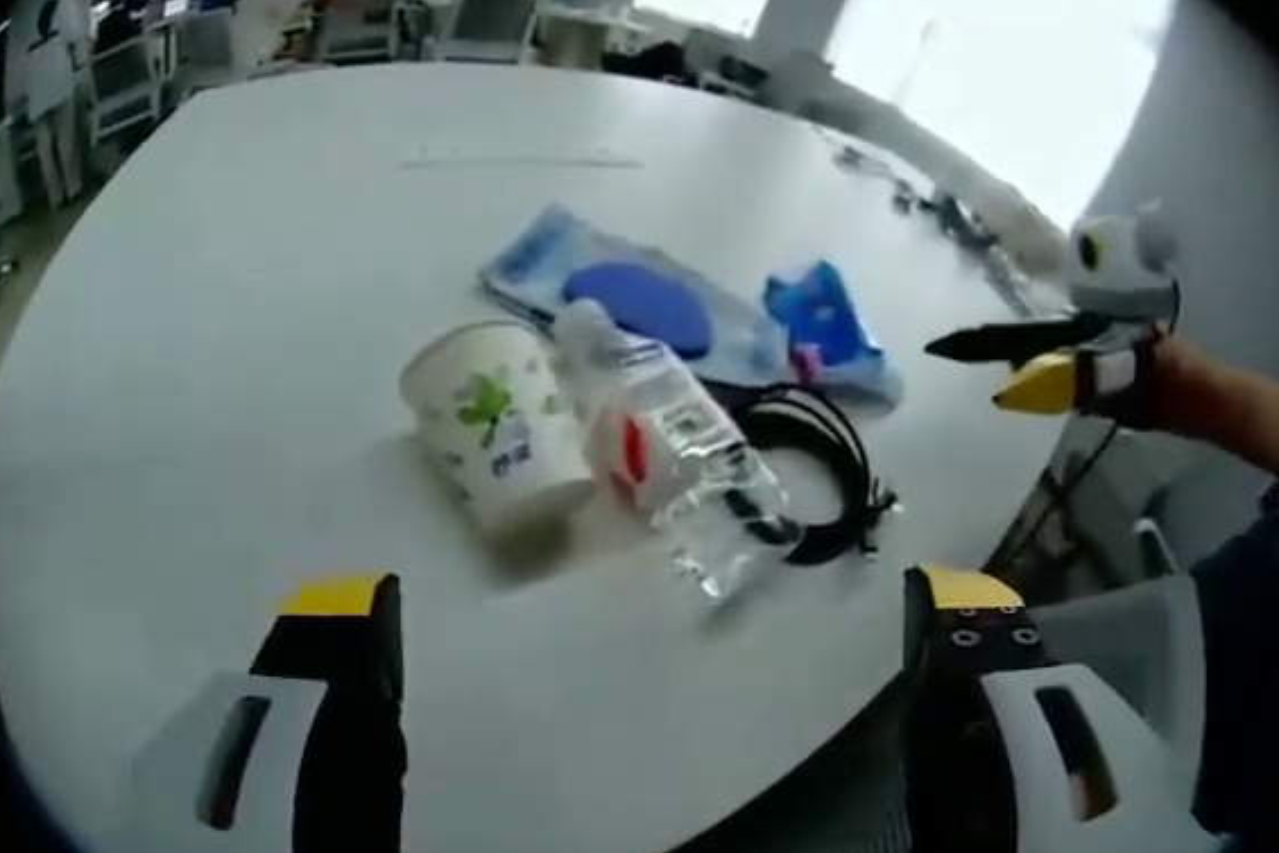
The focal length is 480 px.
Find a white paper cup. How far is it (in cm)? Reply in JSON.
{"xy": [483, 392], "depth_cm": 18.7}
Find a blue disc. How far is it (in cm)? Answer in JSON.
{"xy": [644, 302], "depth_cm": 34.1}
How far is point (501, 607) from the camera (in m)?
0.183
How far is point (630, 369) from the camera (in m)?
0.232
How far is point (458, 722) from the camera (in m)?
0.142
